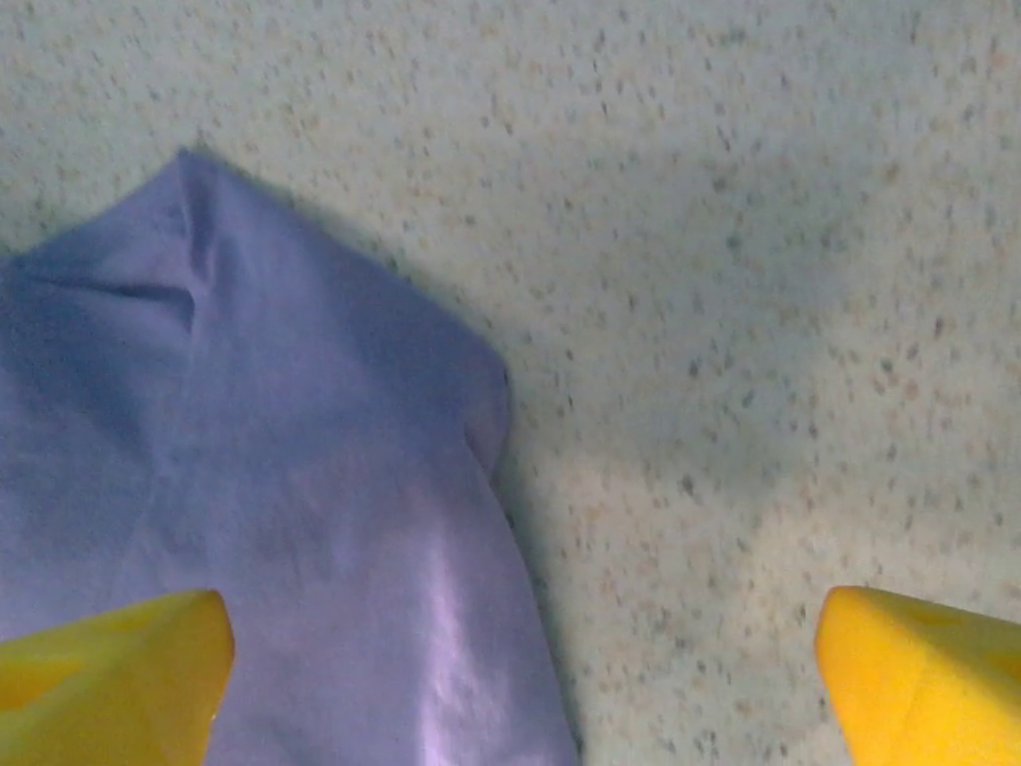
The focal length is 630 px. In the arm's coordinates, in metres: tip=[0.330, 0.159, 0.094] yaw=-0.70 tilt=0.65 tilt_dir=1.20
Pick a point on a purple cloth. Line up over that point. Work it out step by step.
Purple cloth: at (243, 415)
Going straight down, the gripper lands at: (592, 558)
Gap right in the image ~ -0.087 m
Gap up in the image ~ 0.039 m
Image right, in the arm's axes = (cos(yaw), sin(yaw)) = (cos(-0.70), sin(-0.70)) = (0.765, -0.644)
Image up, in the arm's axes = (-sin(yaw), cos(yaw)) = (0.644, 0.765)
Move = gap right * image right + gap up * image up = -0.087 * (0.765, -0.644) + 0.039 * (0.644, 0.765) = (-0.041, 0.086) m
Target = tip + move = (0.330, 0.159) + (-0.041, 0.086) = (0.289, 0.245) m
Length of the move = sqrt((-0.041)**2 + 0.086**2) = 0.095 m
Lined up before moving (within 0.02 m)? 0.095 >= 0.02, so no
